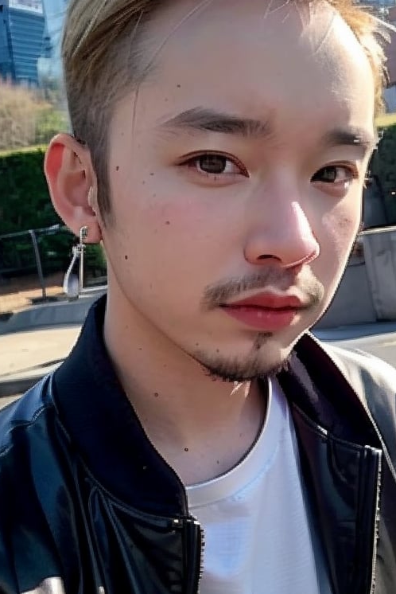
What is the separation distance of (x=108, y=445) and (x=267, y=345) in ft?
0.87

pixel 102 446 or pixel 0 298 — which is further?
pixel 0 298

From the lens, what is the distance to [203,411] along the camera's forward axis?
1.21m

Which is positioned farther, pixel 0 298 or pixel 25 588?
pixel 0 298

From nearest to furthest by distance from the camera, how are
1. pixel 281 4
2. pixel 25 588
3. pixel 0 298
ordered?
pixel 25 588
pixel 281 4
pixel 0 298

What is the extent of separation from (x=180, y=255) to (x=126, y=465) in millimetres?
298

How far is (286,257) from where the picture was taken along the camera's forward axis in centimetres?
102

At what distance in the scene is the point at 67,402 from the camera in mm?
1114

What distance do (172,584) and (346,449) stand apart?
1.30ft

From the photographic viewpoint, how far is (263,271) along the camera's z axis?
3.38 feet

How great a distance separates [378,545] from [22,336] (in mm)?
9677

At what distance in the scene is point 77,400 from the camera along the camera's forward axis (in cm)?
111

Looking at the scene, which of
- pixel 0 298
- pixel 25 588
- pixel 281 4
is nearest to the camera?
pixel 25 588

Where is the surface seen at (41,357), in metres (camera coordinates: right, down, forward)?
(-1.72, 0.67, 8.28)

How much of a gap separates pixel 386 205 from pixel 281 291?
11214mm

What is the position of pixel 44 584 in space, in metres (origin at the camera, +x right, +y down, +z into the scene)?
(-0.19, 0.35, 0.91)

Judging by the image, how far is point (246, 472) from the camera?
1160 millimetres

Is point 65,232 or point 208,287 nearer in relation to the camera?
point 208,287

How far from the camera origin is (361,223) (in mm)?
1341

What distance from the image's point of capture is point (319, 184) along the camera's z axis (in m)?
1.10

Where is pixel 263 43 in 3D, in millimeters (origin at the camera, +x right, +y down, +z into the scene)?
(91, -351, 1039)

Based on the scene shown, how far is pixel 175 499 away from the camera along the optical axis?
1009mm

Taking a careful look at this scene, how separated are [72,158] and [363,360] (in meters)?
0.68
